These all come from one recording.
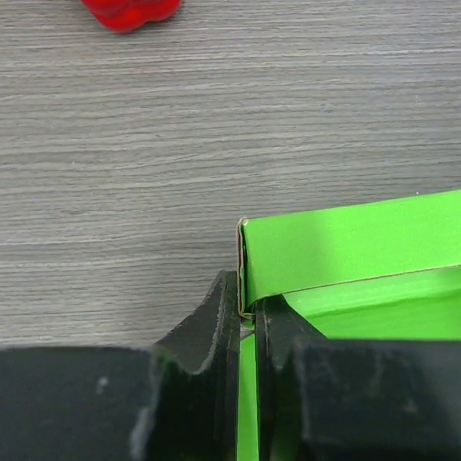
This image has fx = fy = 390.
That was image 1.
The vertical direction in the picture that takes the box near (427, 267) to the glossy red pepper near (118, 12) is up.
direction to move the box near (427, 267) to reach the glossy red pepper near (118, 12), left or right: left
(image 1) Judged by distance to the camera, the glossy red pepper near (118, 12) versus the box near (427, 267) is farther.
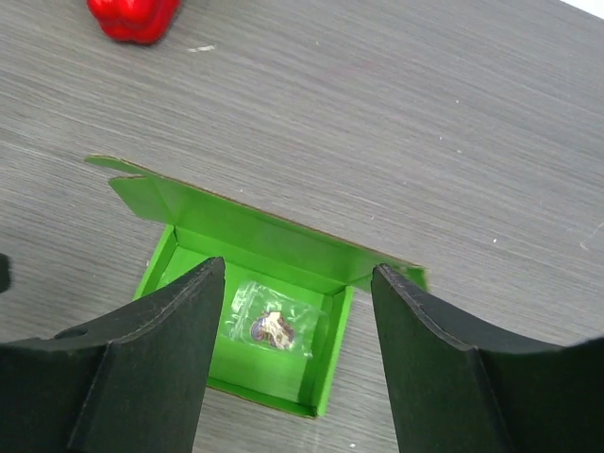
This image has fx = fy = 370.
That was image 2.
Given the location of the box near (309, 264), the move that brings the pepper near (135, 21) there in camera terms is 13.3 cm to the right, 18.0 cm down and 6.6 cm back.
